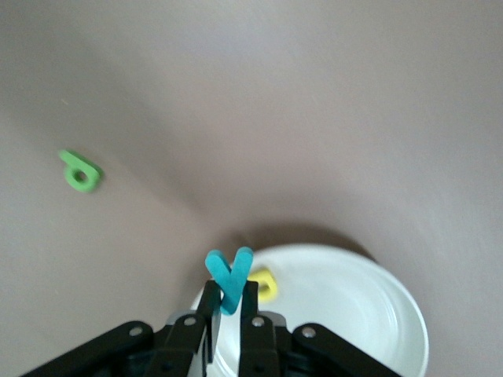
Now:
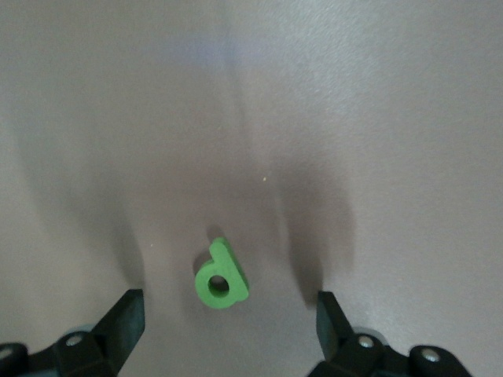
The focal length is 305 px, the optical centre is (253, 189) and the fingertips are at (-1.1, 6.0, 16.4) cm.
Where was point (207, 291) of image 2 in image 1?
[73, 179]
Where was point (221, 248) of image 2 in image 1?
[69, 156]
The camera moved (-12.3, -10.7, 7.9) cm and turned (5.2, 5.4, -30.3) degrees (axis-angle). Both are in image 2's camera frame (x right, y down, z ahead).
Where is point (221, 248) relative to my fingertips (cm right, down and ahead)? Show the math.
Match in image 1: (69, 156)
Lens distortion: small
Corrected for the turn = (69, 156) rotated by (-5.2, -5.4, 30.3) degrees = (70, 82)
Parallax in y = 82 − 248 = -166 px
Pixels from centre = 82 − 189 = -107 px
Depth = (focal length × move down − pixels from centre × move ahead) ÷ parallax = (305 × (-10.7) − (-107) × 7.9) ÷ (-166) = (-3263.5 − (-845.3)) ÷ (-166) = -2418.2 ÷ (-166) = 14.6 cm
Right of the camera = (x − centre x) × depth ÷ focal length = (221 − 253) × 14.6 ÷ 305 = -1.5 cm
Down from the camera = (y − centre y) × depth ÷ focal length = (248 − 189) × 14.6 ÷ 305 = 2.8 cm
Offset = (right, down, depth) − fingertips = (-1.5, 2.8, 14.6) − (-1.1, 6.0, 16.4) = (-0.4, -3.2, -1.8) cm
If I closed now, would that point be between the fingertips? no
